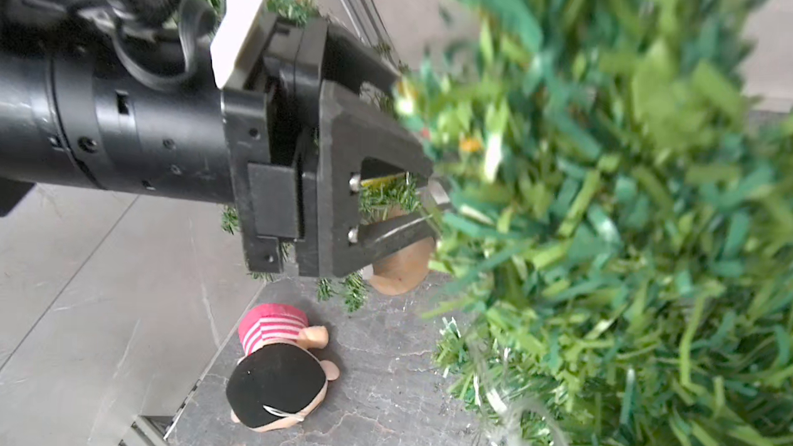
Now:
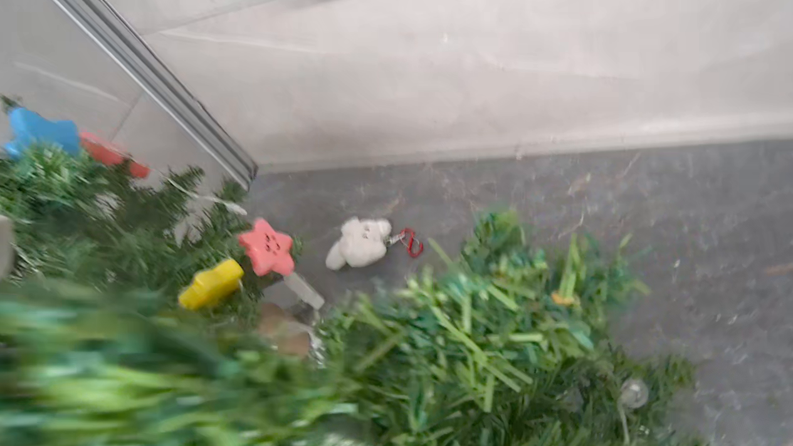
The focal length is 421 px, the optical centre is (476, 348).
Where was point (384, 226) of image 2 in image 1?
hidden
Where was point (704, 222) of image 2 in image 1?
out of view
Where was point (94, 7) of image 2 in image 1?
out of view
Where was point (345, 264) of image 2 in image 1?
hidden
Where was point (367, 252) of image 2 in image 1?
hidden
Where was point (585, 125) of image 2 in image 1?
[788, 84]
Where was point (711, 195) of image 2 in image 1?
out of view
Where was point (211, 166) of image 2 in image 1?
hidden
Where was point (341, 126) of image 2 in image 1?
hidden
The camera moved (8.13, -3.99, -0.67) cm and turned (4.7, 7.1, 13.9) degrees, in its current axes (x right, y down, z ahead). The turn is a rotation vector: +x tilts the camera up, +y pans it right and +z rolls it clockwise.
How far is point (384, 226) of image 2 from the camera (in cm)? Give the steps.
In image 1: hidden, so can't triangulate
Depth: about 59.3 cm
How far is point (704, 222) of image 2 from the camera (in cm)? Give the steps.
In image 1: out of view, so can't triangulate
Depth: about 46.5 cm
